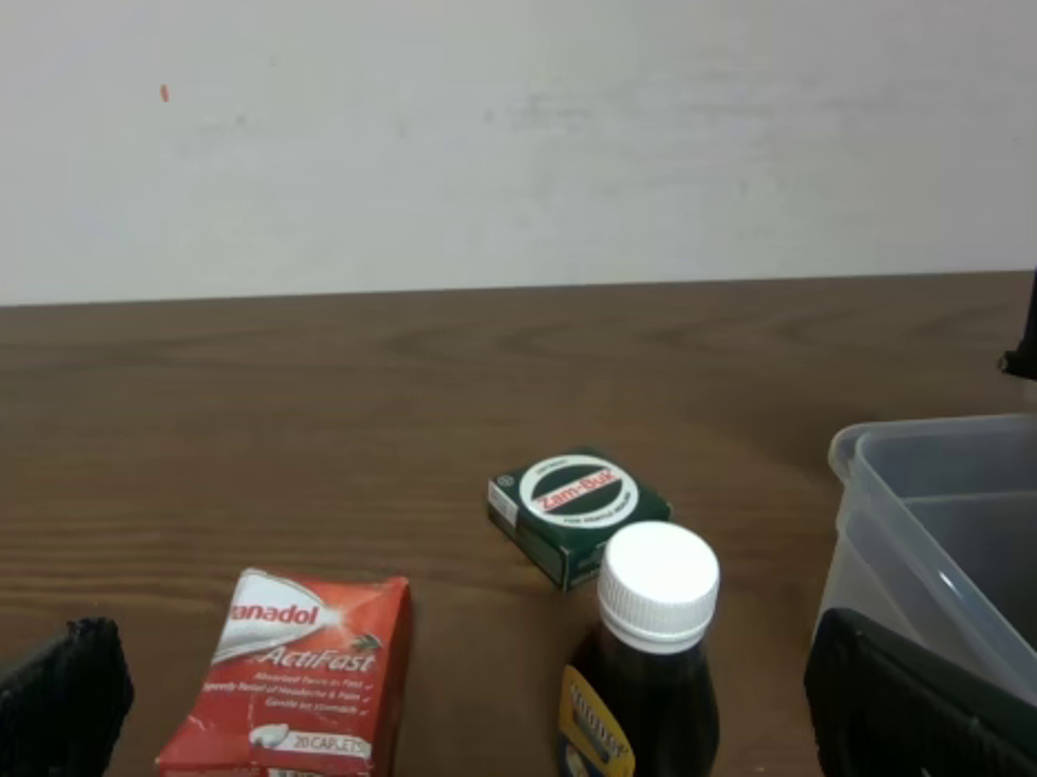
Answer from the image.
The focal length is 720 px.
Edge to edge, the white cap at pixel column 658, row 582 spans 2.8cm.
